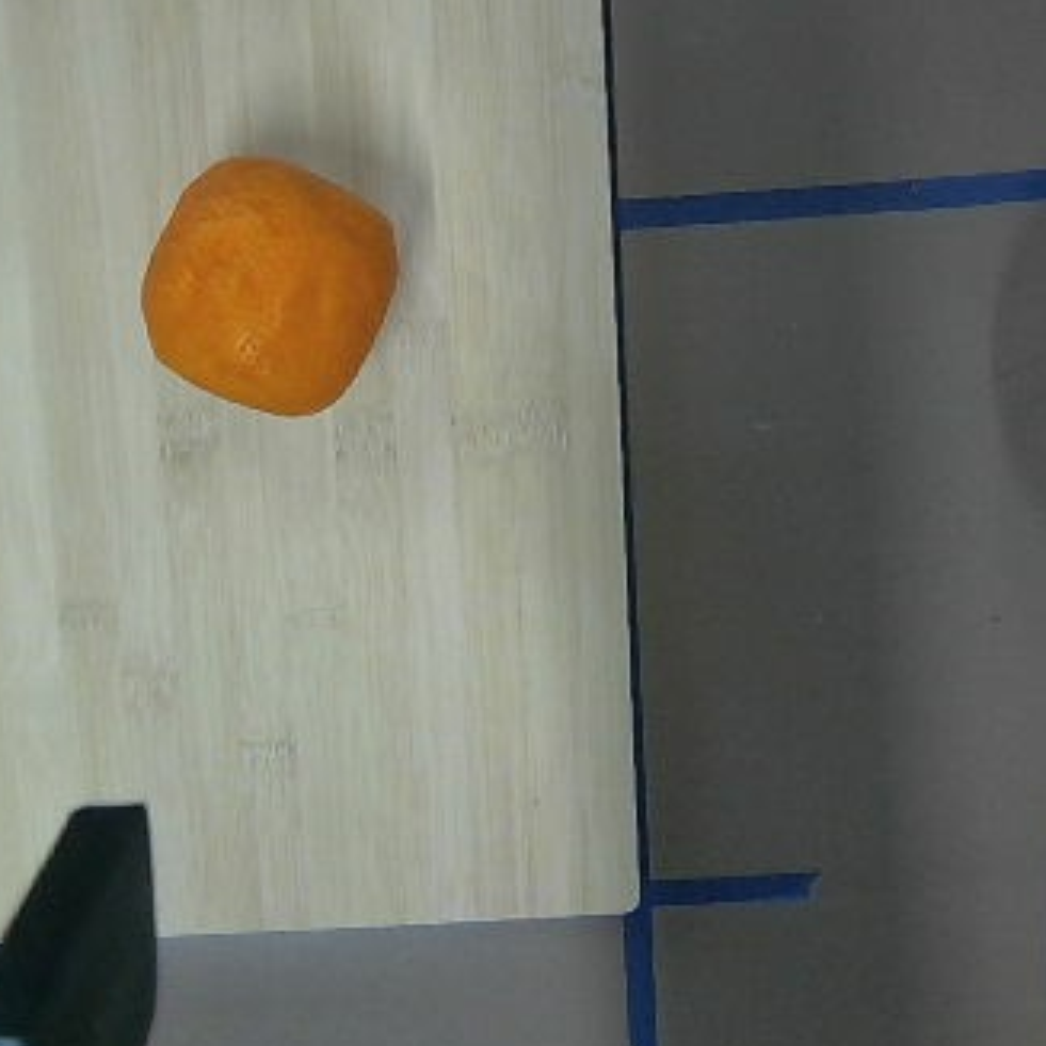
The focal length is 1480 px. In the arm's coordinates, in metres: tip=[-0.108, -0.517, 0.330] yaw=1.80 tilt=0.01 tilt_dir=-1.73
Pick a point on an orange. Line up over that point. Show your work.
Orange: pixel (276, 267)
Going straight down, the gripper lands at: (527, 396)
Error right in the image ≈ -0.069 m
Error up in the image ≈ 0.048 m
Image right, in the arm's axes = (cos(yaw), sin(yaw)) = (cos(1.80), sin(1.80)) = (-0.227, 0.974)
Image up, in the arm's axes = (-sin(yaw), cos(yaw)) = (-0.974, -0.227)
Move = error right · image right + error up · image up = -0.069 · (-0.227, 0.974) + 0.048 · (-0.974, -0.227) = (-0.031, -0.078) m
Goal = tip + move = (-0.108, -0.517) + (-0.031, -0.078) = (-0.139, -0.595) m
Distance to move = √((-0.031)² + (-0.078)²) = 0.084 m
Already lined up (within 0.02 m)? 0.084 ≥ 0.02, so no
